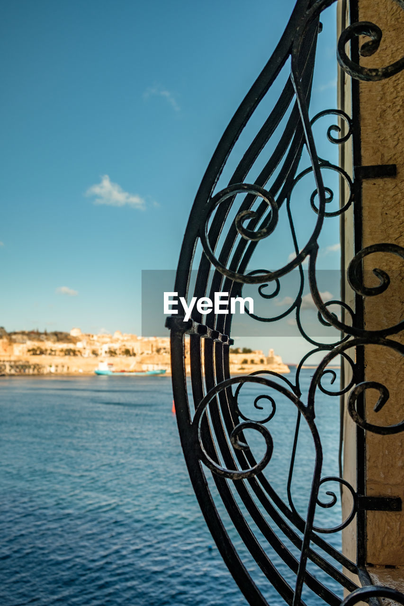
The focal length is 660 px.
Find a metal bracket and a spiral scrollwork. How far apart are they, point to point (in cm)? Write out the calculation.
Metal bracket: at (379, 503), depth ≈ 134.3 cm
Spiral scrollwork: at (241, 227), depth ≈ 103.8 cm
Gap across the image ≈ 60.5 cm
Depth gap = 134.3 - 103.8 = 30.5 cm
Straight-line distance = √(gap across the image² + depth gap²) = √(60.5² + 30.5²) = 67.8 cm
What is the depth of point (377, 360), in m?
1.36
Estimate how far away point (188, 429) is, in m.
1.05
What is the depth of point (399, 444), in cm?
135.5
